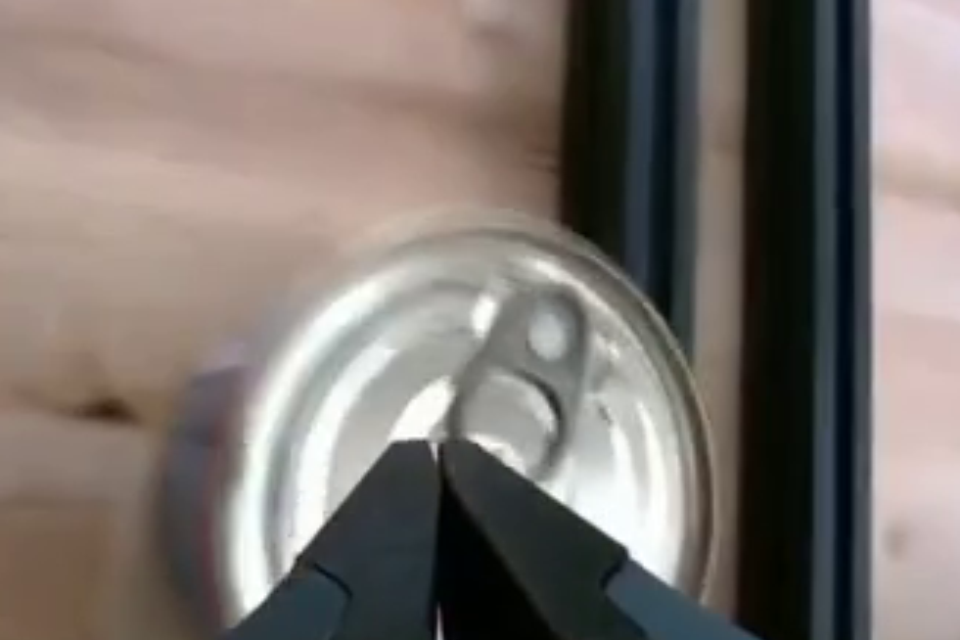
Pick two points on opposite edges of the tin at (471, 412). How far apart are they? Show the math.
Actual size ≈ 8.8 cm
Edges: (172, 434), (696, 396)
Size in the image = √((696 − 172)² + (434 − 396)²) = 525 px
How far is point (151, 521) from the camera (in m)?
0.161
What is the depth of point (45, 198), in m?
0.158
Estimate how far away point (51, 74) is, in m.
0.161
